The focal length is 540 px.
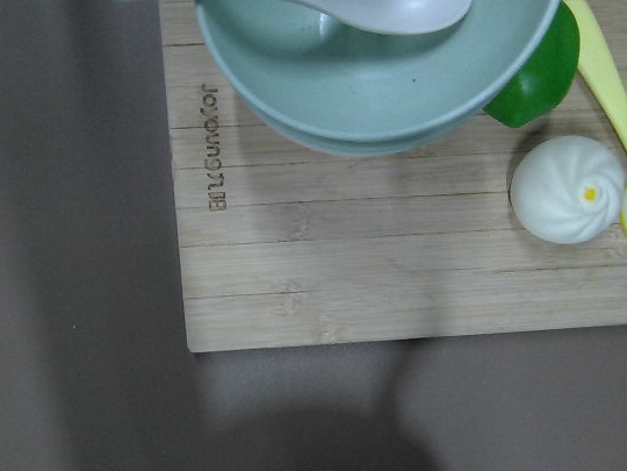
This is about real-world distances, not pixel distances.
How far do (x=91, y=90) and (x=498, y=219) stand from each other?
0.817 feet

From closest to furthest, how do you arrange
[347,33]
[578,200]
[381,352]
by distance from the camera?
[347,33] → [578,200] → [381,352]

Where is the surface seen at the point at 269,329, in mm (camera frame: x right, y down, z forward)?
(-26, 56, 322)

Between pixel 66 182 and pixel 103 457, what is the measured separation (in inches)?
6.84

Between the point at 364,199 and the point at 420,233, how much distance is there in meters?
0.040

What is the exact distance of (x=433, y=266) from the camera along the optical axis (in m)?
0.322

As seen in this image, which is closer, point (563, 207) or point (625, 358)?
point (563, 207)

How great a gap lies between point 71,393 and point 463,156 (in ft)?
0.915

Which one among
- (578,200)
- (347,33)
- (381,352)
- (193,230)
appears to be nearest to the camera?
(347,33)

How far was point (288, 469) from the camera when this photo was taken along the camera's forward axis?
0.346 metres

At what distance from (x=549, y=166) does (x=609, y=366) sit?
0.145 metres

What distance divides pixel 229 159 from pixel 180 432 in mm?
174

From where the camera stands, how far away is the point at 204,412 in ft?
1.110

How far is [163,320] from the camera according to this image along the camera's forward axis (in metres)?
0.328

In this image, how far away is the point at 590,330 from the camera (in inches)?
13.40

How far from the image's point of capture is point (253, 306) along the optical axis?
12.59 inches

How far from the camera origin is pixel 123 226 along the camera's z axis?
0.318 metres

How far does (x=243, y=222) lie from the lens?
0.312 metres

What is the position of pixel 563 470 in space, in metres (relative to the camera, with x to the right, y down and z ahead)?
(0.164, 0.154, 0.354)

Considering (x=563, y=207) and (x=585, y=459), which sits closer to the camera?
(x=563, y=207)

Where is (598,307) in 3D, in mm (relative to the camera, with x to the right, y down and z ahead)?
(176, 44, 332)

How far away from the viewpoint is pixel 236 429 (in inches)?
13.42

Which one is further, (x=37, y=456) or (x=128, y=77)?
(x=37, y=456)
